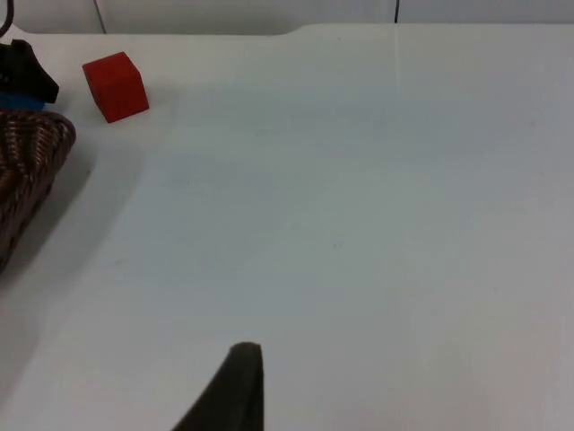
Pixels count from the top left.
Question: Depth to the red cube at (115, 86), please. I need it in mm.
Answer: 581 millimetres

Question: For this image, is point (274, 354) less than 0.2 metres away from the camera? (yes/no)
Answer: No

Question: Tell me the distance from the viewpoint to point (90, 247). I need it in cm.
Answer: 49.6 centimetres

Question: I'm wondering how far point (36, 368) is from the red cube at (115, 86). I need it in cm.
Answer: 30.3 centimetres

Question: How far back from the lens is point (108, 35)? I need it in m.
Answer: 0.726 metres

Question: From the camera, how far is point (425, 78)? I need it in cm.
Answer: 64.4 centimetres

